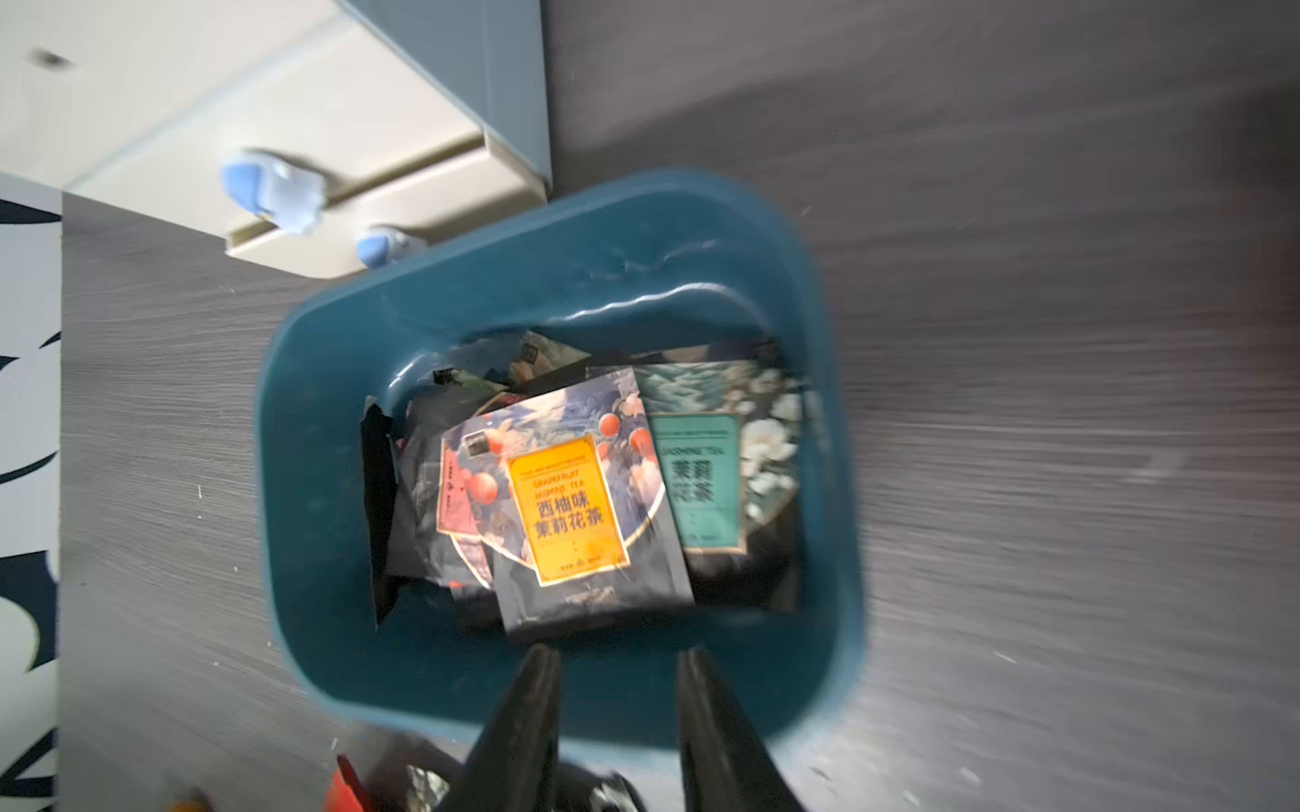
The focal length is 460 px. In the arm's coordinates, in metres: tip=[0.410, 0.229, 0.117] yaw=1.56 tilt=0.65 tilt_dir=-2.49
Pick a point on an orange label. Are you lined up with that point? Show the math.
Orange label: pixel (571, 526)
Where the gripper would land if lowered vertically: (724, 567)
Offset right in the picture ≈ -0.054 m
Offset up in the picture ≈ 0.011 m
Picture right, in the arm's axes = (cos(yaw), sin(yaw)) = (cos(1.56), sin(1.56)) = (0.011, 1.000)
Picture up, in the arm's axes = (-sin(yaw), cos(yaw)) = (-1.000, 0.011)
Move = offset right * picture right + offset up * picture up = -0.054 * (0.011, 1.000) + 0.011 * (-1.000, 0.011) = (-0.012, -0.054) m
New position = tip + move = (0.410, 0.229) + (-0.012, -0.054) = (0.398, 0.175) m
Length of the move = sqrt((-0.012)^2 + (-0.054)^2) = 0.055 m
Lined up (within 0.02 m)? 0.055 >= 0.02, so no
